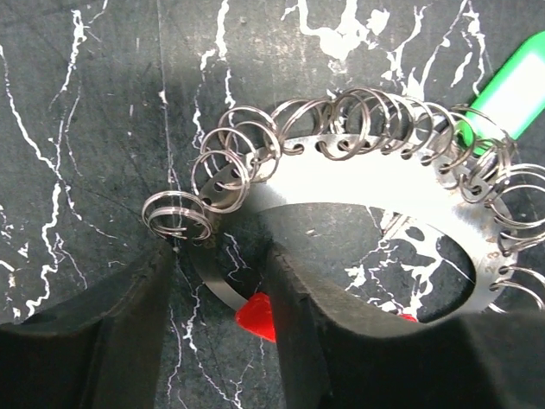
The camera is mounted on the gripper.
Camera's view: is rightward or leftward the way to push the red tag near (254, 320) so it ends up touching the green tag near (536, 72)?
Rightward
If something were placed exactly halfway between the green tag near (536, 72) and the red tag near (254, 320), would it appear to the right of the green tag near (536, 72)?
No
